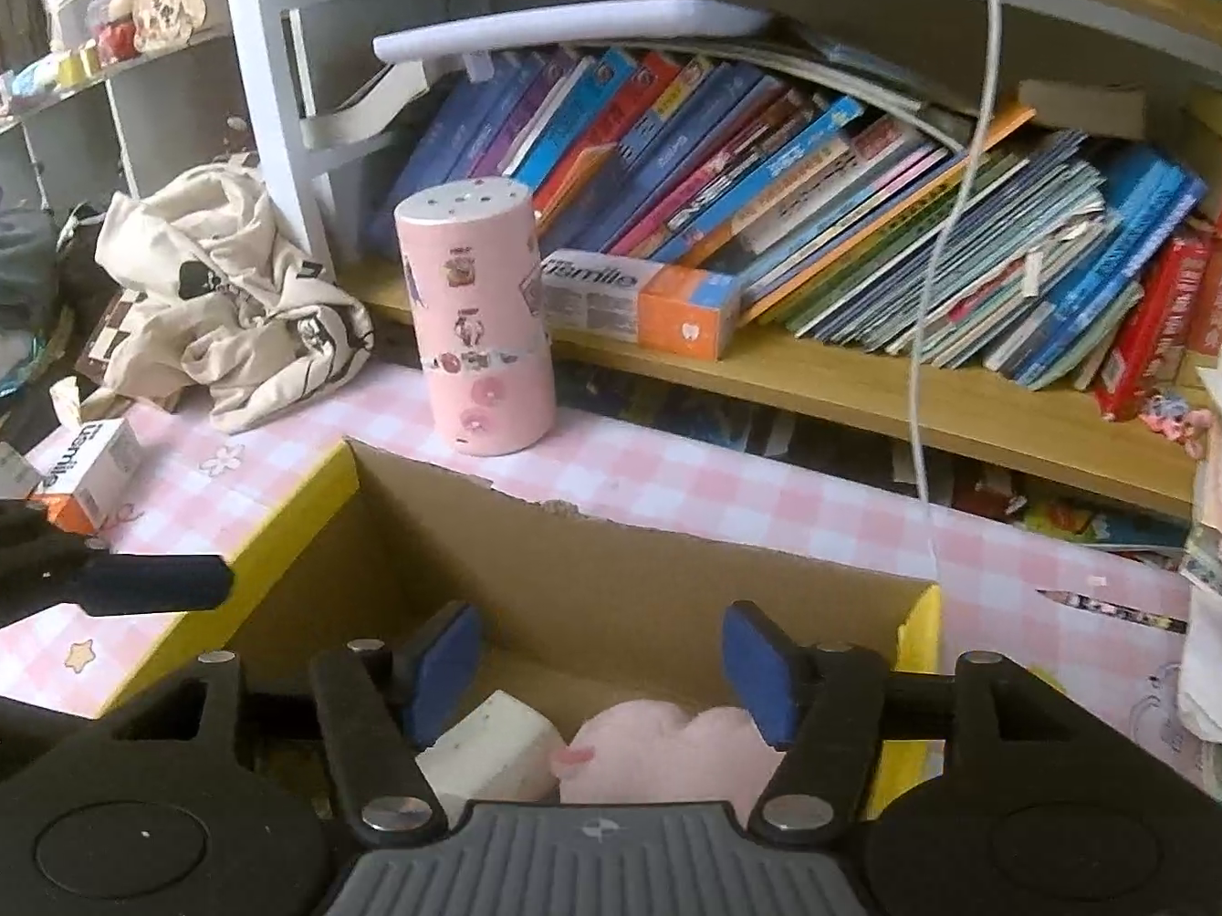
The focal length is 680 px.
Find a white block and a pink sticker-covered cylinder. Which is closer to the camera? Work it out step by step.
White block: at (490, 744), depth ≈ 25.6 cm
Pink sticker-covered cylinder: at (483, 321), depth ≈ 39.2 cm
Compare the depths: 25.6 < 39.2
Closer: white block
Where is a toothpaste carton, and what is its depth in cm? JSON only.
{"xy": [85, 472], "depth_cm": 40.5}
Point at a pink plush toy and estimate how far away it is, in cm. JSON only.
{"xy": [673, 744], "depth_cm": 22.5}
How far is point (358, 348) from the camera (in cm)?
53.0
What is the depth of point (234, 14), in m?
0.399
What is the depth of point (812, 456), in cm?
45.6
